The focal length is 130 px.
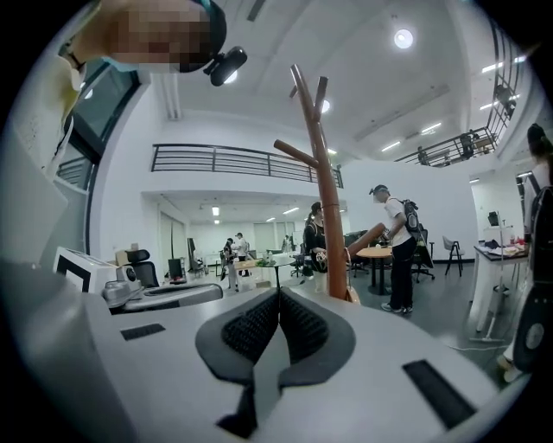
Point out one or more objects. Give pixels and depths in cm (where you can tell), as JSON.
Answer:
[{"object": "backpack", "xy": [411, 217]}, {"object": "round table", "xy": [380, 253], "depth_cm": 183.8}]

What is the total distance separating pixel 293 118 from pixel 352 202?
151.37 inches

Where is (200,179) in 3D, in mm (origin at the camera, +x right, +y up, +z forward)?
(-1955, 1053, 2829)

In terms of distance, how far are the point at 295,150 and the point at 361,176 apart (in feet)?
17.004

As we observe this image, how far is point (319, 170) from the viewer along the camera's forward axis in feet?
0.771

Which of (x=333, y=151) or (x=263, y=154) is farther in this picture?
(x=333, y=151)

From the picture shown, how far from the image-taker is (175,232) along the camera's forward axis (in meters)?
5.076

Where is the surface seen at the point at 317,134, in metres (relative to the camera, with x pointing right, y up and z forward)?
(0.080, 0.186, 0.240)

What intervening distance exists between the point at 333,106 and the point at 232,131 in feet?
12.110

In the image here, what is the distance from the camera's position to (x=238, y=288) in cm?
334.6

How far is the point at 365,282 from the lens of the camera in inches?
99.11

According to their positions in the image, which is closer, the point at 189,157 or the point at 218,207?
the point at 189,157

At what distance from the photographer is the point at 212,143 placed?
3.187m

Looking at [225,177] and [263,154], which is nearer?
[225,177]

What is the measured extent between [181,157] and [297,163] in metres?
3.635

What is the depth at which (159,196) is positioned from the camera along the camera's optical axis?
3.032m

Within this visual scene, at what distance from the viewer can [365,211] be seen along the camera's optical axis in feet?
13.459

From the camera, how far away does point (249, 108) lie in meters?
3.353
